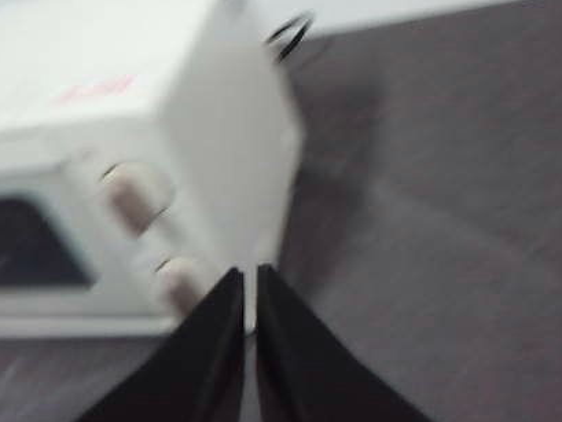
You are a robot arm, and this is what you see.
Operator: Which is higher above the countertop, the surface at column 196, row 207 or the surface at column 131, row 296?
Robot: The surface at column 196, row 207
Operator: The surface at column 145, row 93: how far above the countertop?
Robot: 20.3 cm
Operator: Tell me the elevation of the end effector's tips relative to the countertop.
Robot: 24.4 cm
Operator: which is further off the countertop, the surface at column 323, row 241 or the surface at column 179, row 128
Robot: The surface at column 179, row 128
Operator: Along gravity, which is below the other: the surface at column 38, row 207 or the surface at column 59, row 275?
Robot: The surface at column 59, row 275
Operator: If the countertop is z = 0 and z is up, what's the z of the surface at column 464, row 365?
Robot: 0.0 cm
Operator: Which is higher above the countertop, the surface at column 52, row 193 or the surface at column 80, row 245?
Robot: The surface at column 52, row 193
